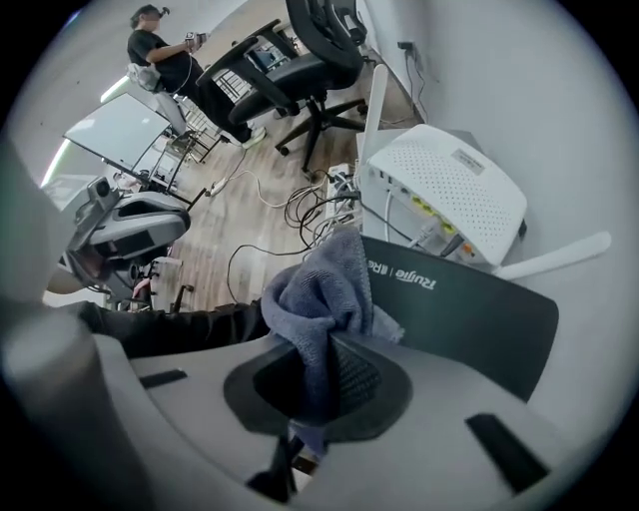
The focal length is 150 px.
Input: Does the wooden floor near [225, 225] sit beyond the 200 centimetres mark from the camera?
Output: No
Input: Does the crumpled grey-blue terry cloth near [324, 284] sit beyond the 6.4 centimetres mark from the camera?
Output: Yes
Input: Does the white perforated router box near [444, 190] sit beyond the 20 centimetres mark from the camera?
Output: No
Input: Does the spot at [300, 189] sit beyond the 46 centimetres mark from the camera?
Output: Yes
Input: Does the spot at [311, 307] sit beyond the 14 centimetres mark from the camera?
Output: No
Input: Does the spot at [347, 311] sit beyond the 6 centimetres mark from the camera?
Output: Yes
